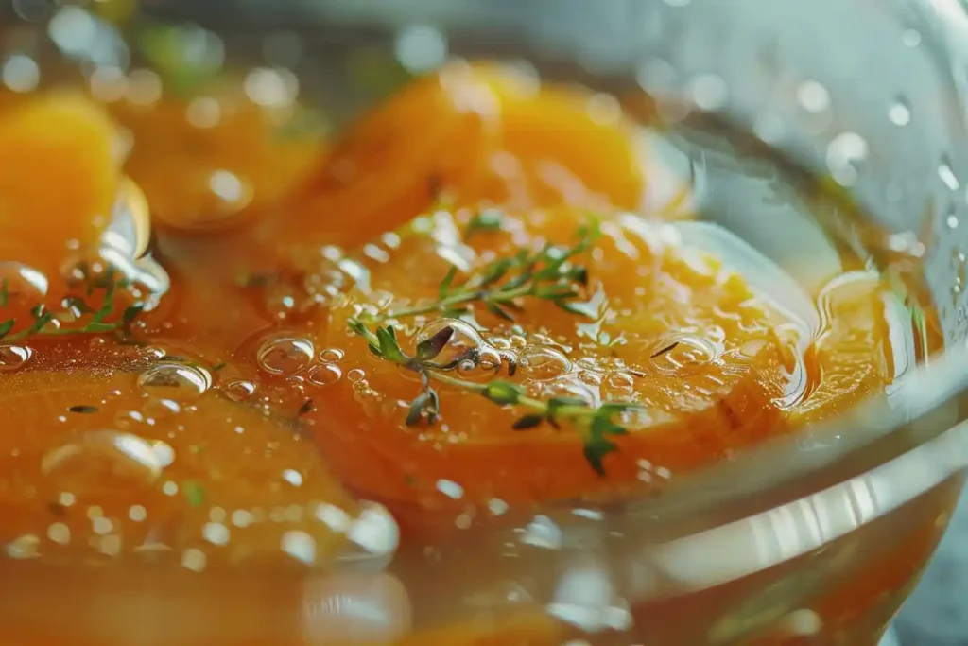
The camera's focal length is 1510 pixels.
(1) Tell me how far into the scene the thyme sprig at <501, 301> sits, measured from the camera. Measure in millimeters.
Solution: 150 mm, roughly.
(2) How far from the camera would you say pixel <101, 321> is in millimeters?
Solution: It's 154 mm away.
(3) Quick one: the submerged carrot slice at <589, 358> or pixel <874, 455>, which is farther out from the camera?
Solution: The submerged carrot slice at <589, 358> is the farther one.
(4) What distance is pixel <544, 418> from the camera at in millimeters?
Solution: The camera is 131 mm from pixel <544, 418>.
